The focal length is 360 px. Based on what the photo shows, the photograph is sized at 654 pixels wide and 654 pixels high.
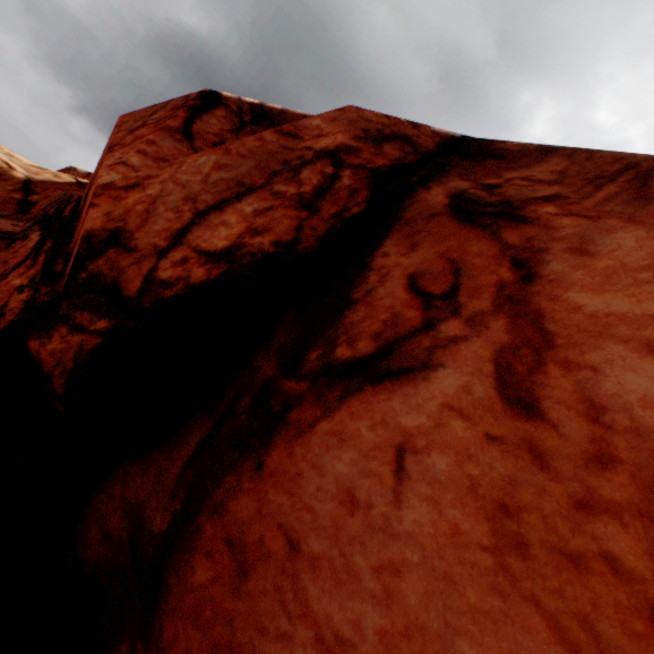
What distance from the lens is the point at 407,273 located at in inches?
167

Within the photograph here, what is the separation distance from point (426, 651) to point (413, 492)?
3.34 feet

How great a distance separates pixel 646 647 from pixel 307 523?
2.43m

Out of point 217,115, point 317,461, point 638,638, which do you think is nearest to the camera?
point 638,638

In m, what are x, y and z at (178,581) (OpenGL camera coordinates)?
(-1.60, -2.74, -3.94)

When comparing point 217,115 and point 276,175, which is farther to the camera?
point 217,115

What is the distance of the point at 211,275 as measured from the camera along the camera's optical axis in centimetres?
440

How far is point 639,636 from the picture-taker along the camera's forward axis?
217 cm

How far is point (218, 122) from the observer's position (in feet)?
20.0

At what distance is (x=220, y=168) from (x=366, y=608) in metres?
5.23

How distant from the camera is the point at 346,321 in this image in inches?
172

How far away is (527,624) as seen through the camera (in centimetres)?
242

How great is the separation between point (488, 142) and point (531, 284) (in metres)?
2.59

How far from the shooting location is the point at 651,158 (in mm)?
3898

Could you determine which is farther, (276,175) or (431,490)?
(276,175)

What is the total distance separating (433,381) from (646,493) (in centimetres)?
162

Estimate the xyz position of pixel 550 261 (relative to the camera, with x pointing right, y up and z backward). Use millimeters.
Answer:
(2136, 626, -3461)

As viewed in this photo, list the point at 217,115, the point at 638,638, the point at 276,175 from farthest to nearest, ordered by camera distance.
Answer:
the point at 217,115
the point at 276,175
the point at 638,638

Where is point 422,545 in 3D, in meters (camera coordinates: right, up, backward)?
(0.76, -1.73, -2.90)

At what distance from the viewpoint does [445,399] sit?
3332mm

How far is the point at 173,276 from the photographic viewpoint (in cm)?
462

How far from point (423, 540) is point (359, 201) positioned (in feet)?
11.8

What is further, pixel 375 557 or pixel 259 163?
pixel 259 163
